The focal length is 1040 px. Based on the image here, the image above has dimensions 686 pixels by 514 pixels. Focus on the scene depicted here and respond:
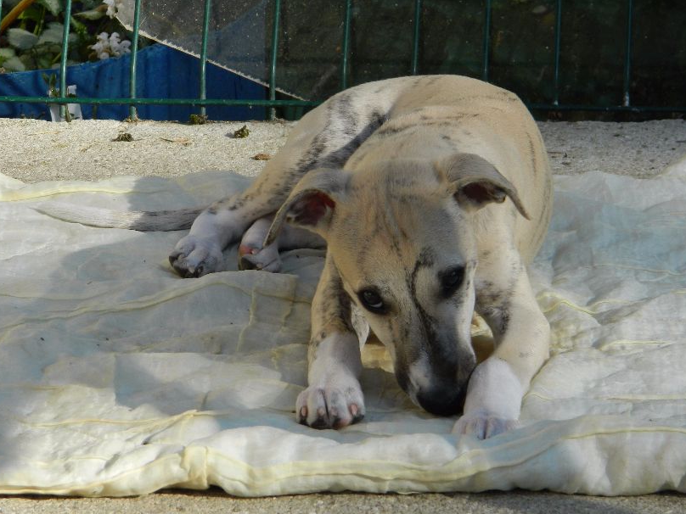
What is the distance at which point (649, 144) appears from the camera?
613cm

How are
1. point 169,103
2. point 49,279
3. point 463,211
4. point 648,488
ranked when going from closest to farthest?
point 648,488
point 463,211
point 49,279
point 169,103

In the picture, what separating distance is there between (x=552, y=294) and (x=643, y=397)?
0.86 meters

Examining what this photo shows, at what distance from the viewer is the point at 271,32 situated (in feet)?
23.0

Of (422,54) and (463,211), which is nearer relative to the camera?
(463,211)

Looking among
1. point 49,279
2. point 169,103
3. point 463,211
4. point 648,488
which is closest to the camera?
point 648,488

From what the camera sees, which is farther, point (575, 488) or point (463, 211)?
point (463, 211)

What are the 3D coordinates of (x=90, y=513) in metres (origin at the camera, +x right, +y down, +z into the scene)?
(-0.65, 0.66, 2.68)

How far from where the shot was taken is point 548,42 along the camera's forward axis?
6891 mm

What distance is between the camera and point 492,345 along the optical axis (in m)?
3.63

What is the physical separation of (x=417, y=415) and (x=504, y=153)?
120cm

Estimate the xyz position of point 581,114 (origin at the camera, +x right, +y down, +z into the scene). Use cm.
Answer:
(159, -95, 693)

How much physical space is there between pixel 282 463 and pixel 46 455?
0.67 m

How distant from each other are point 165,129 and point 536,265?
10.2ft

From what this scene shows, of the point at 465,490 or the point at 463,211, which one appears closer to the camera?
the point at 465,490

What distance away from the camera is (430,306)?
9.91 ft

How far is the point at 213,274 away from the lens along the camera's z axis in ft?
13.5

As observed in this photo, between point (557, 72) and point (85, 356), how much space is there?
409 cm

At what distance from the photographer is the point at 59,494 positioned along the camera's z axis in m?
2.75

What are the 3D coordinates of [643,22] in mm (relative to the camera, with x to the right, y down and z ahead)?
(1978, -1547, 6812)

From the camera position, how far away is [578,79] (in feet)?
22.7

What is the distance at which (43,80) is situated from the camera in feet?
22.8

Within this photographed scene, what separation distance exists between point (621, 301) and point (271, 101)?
11.2 feet
